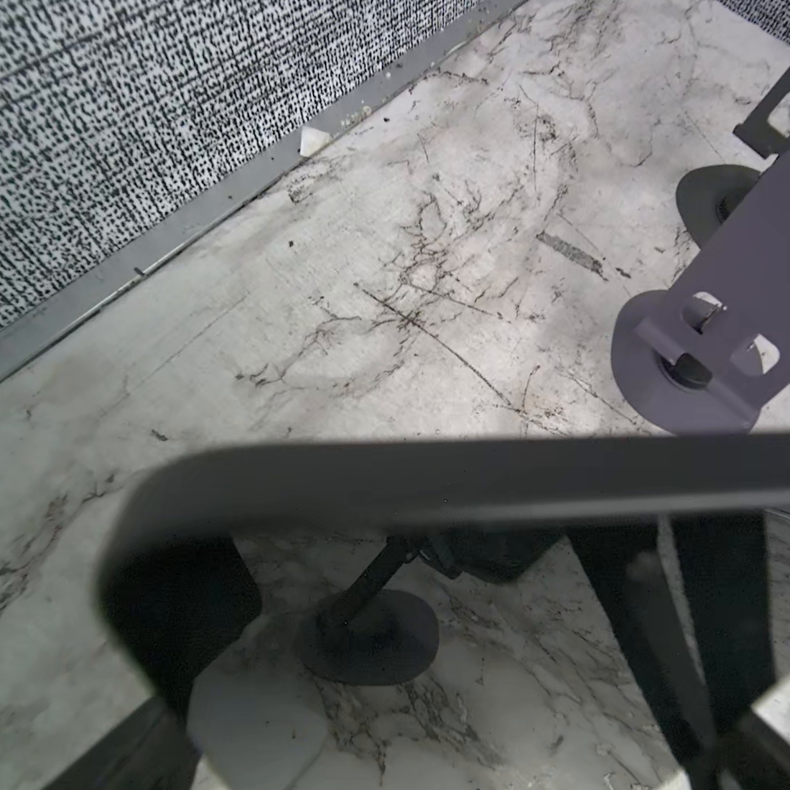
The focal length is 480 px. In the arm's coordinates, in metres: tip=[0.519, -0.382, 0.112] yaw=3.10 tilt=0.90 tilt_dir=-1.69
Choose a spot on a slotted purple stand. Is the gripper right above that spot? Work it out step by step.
Slotted purple stand: pixel (788, 283)
Spot straight below the gripper: (405, 685)
Error right in the picture ≈ 0.136 m
Error up in the picture ≈ 0.129 m
Picture right, in the arm's axes = (cos(yaw), sin(yaw)) = (cos(3.10), sin(3.10)) = (-0.999, 0.042)
Picture up, in the arm's axes = (-sin(yaw), cos(yaw)) = (-0.042, -0.999)
Move = error right × picture right + error up × picture up = 0.136 × (-0.999, 0.042) + 0.129 × (-0.042, -0.999) = (-0.141, -0.123) m
Target = tip + move = (0.519, -0.382) + (-0.141, -0.123) = (0.378, -0.505) m
Length of the move = √((-0.141)² + (-0.123)²) = 0.187 m
Lined up (within 0.02 m)? 0.187 ≥ 0.02, so no
